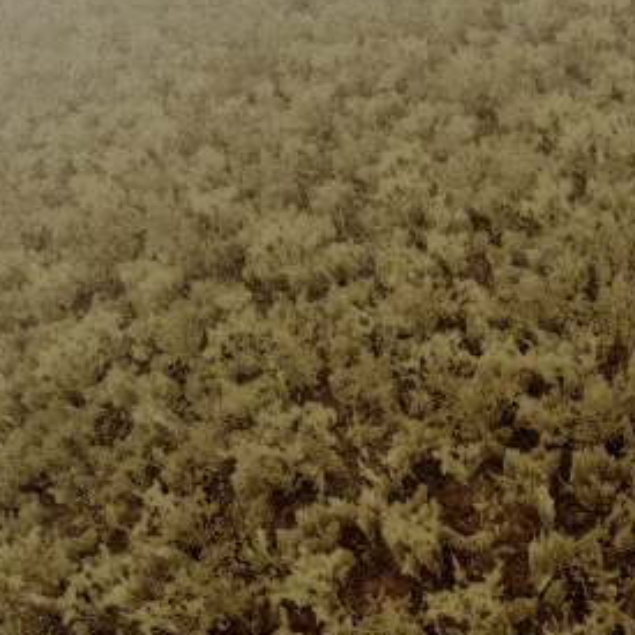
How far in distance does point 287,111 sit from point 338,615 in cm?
632

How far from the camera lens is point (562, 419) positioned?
202 inches

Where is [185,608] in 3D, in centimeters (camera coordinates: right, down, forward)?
(-85, 190, 565)

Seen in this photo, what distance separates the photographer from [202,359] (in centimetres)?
685

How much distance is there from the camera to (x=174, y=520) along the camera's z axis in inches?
223

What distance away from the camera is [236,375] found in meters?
6.91

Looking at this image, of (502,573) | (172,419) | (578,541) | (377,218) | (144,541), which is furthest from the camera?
(377,218)

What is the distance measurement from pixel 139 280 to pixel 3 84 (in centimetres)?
651

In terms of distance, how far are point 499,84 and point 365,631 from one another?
18.9 ft

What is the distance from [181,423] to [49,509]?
1.18 meters

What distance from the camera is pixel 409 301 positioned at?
20.4ft

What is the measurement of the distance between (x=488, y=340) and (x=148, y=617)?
116 inches

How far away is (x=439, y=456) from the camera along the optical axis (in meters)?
5.37

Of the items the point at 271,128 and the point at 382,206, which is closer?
the point at 382,206

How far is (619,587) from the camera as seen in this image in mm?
4752

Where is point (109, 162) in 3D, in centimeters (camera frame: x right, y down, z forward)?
(-251, -194, 911)

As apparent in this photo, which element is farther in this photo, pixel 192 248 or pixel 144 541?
pixel 192 248

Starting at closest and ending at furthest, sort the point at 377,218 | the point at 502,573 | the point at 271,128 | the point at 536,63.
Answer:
1. the point at 502,573
2. the point at 377,218
3. the point at 536,63
4. the point at 271,128

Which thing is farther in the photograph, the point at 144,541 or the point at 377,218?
the point at 377,218

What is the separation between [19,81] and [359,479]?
9.88 meters

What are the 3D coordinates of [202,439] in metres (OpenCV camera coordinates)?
(-0.83, 0.85, 5.96)

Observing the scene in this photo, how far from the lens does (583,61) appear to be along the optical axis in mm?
8132

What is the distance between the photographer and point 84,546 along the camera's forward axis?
20.4 ft
